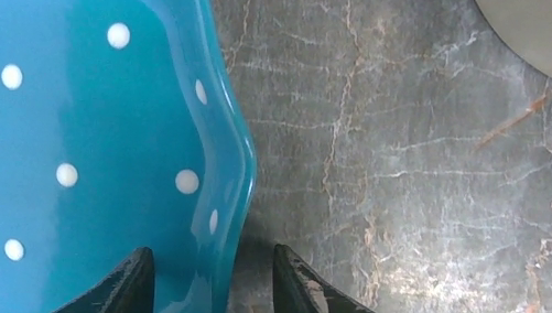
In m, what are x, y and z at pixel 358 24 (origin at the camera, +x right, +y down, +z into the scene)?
(0.023, -0.038, 0.145)

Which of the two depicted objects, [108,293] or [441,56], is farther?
[441,56]

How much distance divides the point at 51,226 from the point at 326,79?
0.100 metres

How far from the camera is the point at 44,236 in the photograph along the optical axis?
0.489 feet

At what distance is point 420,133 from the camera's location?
0.146 metres

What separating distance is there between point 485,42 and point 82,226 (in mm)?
132

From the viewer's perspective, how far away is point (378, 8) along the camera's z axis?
0.144 metres

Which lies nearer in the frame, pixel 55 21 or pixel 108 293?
pixel 108 293

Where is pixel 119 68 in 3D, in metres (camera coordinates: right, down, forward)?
(-0.048, -0.027, 0.144)

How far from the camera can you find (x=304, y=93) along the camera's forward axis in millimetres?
147

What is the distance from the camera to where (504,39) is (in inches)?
5.48

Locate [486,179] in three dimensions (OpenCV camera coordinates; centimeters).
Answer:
(6.0, 0.7, 14.5)

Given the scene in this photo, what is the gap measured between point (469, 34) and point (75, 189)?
0.126 m

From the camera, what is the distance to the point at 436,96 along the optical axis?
0.474 feet

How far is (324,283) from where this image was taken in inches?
4.31

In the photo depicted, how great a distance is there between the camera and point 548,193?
0.473 ft

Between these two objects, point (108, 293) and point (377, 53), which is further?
point (377, 53)

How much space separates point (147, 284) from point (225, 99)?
53 mm

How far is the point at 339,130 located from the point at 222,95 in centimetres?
3.9

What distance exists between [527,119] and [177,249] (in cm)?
10.8

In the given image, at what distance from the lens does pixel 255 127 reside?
150 mm
